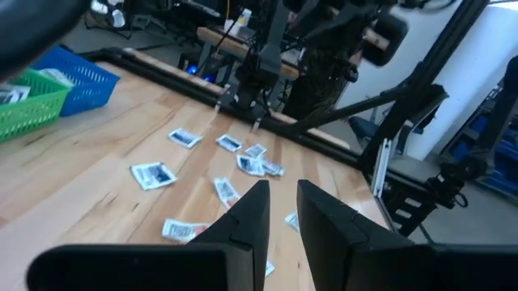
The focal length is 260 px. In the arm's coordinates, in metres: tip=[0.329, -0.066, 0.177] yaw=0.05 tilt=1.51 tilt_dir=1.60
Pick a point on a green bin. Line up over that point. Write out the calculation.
Green bin: pixel (26, 115)
Spot straight below the gripper: below the picture
Gap right in the picture ~ -0.270 m
Gap up in the picture ~ 0.213 m
Picture right, in the arm's axes = (cos(yaw), sin(yaw)) = (cos(0.05), sin(0.05)) = (0.999, 0.050)
Picture up, in the arm's axes = (-sin(yaw), cos(yaw)) = (-0.050, 0.999)
Move = gap right * picture right + gap up * picture up = -0.270 * (0.999, 0.050) + 0.213 * (-0.050, 0.999) = (-0.280, 0.199) m
New position = tip + move = (0.329, -0.066) + (-0.280, 0.199) = (0.049, 0.133) m
Distance to move = sqrt((-0.280)**2 + 0.199**2) = 0.344 m
Lined up already (within 0.02 m)? 0.344 >= 0.02, so no
